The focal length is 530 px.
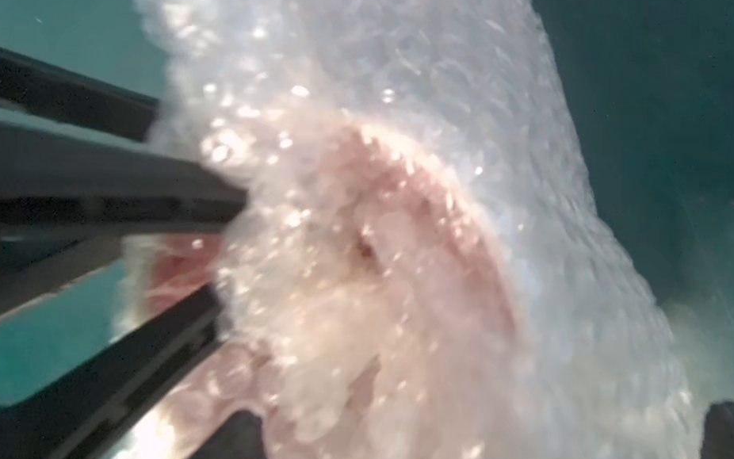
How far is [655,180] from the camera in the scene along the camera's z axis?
0.143 metres

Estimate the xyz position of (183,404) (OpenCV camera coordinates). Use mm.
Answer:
(-41, 37, 141)

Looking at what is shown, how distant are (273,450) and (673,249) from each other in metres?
0.117

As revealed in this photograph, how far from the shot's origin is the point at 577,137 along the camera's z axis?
0.151m

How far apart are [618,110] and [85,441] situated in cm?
14.4

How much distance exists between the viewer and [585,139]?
0.151 metres

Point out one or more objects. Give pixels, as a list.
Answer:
- mug (369, 258)
- bubble wrap (369, 27)

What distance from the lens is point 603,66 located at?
0.144 metres

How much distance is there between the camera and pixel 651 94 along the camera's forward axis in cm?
13.9

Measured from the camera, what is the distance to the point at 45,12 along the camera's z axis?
25.5 centimetres

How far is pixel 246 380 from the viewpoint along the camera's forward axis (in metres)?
0.137

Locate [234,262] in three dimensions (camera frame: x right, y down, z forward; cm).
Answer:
(-2.9, 0.6, 13.0)

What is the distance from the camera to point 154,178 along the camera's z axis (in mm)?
111
